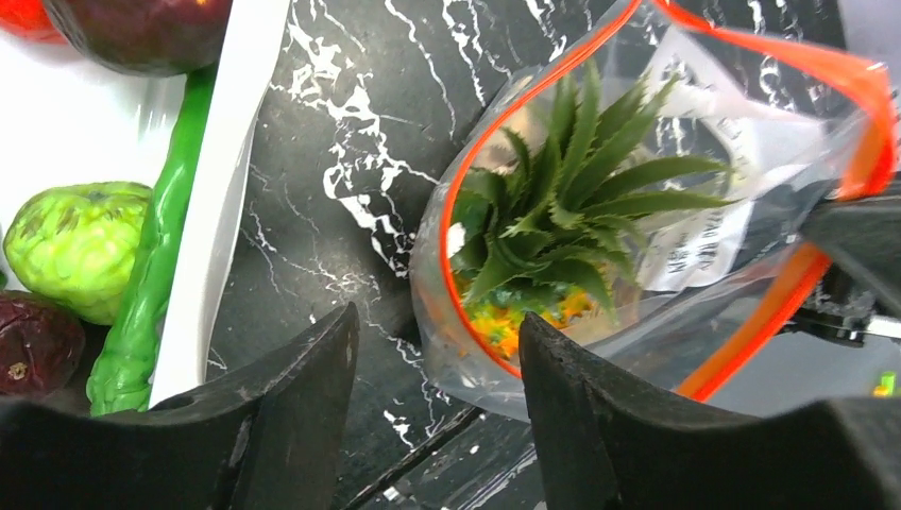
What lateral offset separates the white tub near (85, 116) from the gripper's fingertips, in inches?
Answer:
left 8 in
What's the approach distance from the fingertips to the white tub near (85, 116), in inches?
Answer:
5 in
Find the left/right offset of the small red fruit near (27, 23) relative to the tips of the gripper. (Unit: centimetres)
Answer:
left 18 cm
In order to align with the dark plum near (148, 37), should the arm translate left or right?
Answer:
left
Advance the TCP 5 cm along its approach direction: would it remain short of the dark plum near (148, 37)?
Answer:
yes
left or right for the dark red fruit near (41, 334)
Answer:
left
